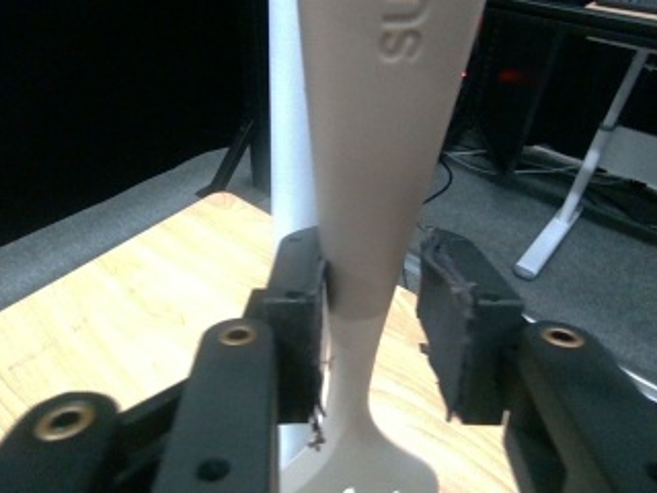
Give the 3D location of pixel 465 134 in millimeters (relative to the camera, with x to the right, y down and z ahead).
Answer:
(665, -545, 2169)

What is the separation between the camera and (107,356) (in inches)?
17.23

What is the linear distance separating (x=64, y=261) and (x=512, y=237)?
1501 mm

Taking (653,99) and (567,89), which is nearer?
(653,99)

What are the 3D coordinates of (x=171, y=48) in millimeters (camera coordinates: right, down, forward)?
(-492, -621, 1390)

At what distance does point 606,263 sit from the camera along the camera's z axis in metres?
1.51

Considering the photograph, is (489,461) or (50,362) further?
(50,362)

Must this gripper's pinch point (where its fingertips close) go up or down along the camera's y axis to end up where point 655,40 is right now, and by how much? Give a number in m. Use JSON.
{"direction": "up", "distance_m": 0.366}

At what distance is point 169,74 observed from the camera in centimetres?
143.3

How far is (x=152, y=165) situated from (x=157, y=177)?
18.7 centimetres

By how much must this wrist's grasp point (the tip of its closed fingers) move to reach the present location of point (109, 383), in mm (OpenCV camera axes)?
(-213, 121, 303)

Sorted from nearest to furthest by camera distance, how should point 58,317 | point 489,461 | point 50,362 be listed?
point 489,461 < point 50,362 < point 58,317

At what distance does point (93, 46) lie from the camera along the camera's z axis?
3.978 feet

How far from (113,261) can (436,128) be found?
54.8cm

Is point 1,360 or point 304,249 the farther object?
point 1,360

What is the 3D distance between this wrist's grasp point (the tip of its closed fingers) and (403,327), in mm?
379

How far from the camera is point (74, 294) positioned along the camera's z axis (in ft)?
1.63

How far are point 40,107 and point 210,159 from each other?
2.352 ft

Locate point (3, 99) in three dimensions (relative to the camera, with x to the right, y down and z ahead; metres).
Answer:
(-0.817, -0.369, 1.111)

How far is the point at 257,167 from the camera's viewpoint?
65.09 inches

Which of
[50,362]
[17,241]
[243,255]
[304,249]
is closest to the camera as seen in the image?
[304,249]

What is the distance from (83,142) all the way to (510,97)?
1.55 metres

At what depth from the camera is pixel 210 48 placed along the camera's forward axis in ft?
4.91

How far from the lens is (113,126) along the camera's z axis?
1.37 m

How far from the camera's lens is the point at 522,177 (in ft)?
6.28

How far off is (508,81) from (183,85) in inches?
49.33

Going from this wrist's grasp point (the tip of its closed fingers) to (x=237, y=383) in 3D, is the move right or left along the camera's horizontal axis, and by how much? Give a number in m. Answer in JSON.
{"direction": "left", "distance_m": 0.021}
